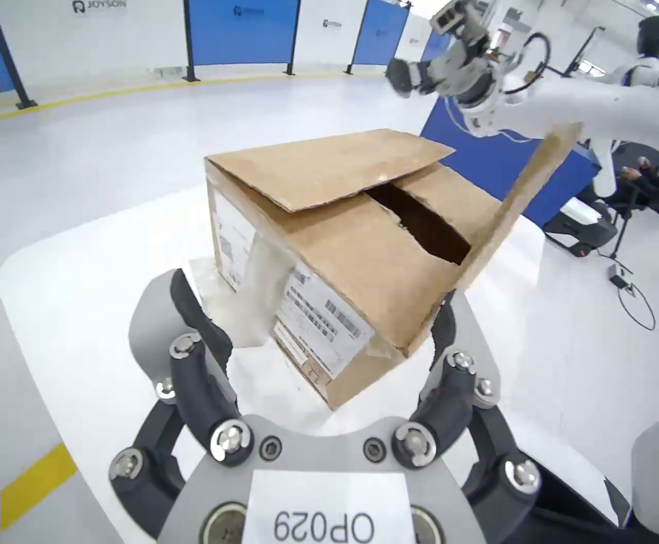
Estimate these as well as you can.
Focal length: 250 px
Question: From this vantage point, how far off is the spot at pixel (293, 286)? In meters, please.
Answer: I'd say 0.209 meters.

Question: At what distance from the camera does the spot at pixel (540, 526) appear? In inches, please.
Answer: 19.6 inches.

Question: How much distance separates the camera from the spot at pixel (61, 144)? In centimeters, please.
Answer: I'd say 138.7 centimeters.

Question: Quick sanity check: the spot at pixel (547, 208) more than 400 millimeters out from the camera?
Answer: Yes.

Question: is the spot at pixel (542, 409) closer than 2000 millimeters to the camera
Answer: Yes.

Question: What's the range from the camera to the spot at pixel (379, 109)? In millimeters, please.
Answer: Roughly 3158 millimeters.

